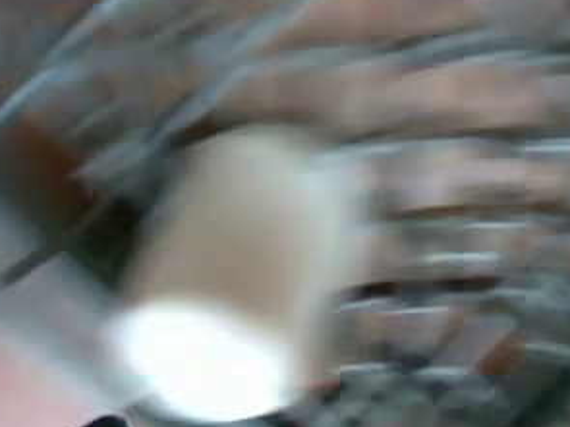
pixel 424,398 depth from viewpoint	30.3cm
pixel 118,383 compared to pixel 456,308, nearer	pixel 118,383
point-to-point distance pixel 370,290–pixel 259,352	11.5cm
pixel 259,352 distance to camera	19.2cm
